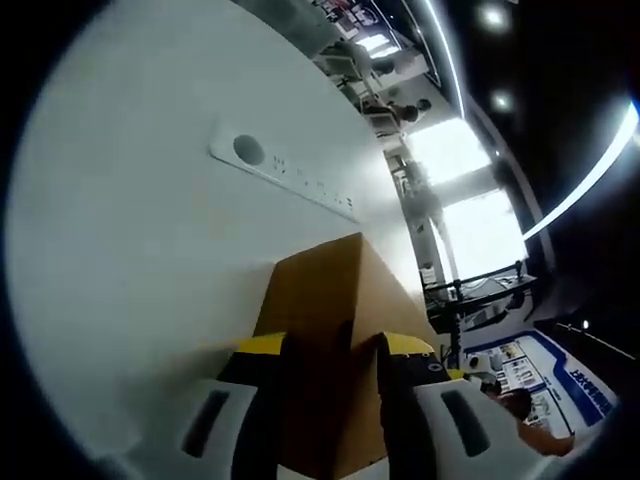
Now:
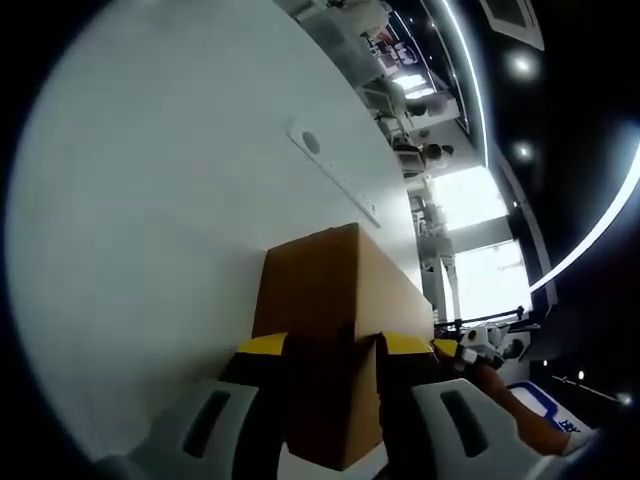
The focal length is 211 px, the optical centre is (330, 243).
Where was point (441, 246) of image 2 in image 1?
[428, 205]
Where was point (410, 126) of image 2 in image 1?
[378, 86]
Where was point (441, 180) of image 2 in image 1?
[418, 135]
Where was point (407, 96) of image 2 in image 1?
[372, 56]
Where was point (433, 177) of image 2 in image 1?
[409, 134]
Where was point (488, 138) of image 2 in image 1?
[462, 91]
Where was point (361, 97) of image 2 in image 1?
[320, 66]
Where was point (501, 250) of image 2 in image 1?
[489, 199]
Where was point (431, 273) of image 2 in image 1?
[422, 233]
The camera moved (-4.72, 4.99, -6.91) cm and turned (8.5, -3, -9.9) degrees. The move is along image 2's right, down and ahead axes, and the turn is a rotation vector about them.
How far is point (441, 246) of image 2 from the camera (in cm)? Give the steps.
Same point in image 1: (428, 205)
Lens distortion: too large to triangulate
Depth ≈ 229.9 cm
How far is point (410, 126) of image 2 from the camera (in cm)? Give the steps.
Same point in image 1: (378, 86)
Lens distortion: too large to triangulate
Depth ≈ 309.1 cm
